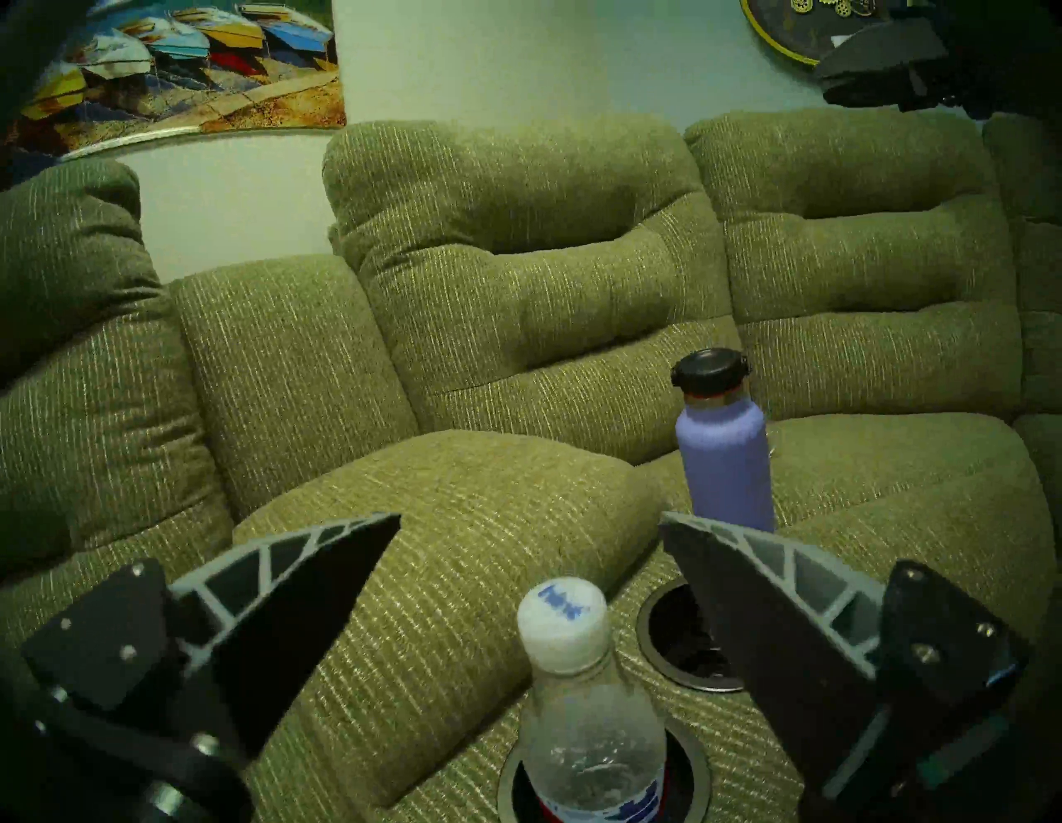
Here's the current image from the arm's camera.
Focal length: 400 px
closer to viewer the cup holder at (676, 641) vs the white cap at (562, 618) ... white cap
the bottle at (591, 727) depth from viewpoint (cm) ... 14.0
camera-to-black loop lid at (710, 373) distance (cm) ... 29.3
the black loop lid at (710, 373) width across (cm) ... 5.8
